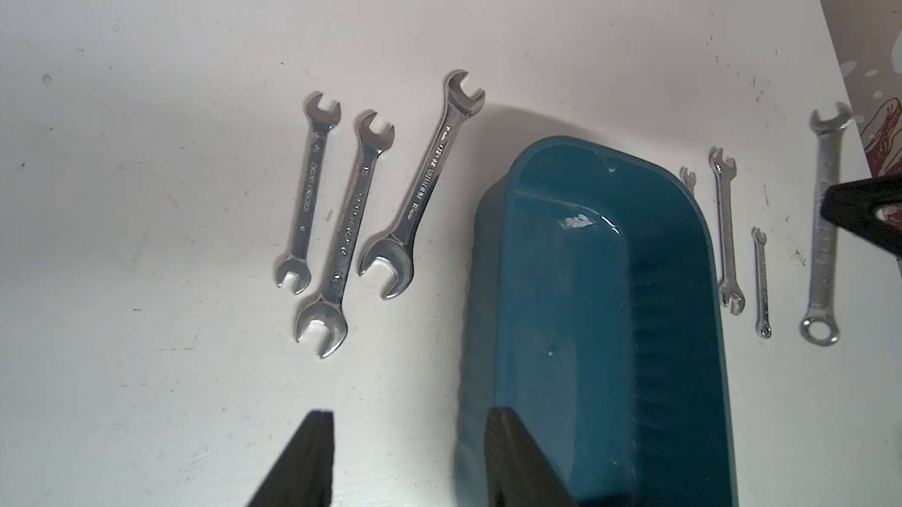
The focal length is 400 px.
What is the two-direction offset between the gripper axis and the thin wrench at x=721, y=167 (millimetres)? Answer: To line the gripper up with the thin wrench at x=721, y=167 in its own frame, it should move 311 millimetres right and 70 millimetres down.
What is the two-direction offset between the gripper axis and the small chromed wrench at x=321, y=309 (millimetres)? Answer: The gripper should go 55 millimetres left and 76 millimetres down.
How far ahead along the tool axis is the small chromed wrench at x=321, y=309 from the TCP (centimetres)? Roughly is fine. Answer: It's 12 centimetres.
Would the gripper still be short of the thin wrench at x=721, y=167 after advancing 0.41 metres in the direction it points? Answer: No.
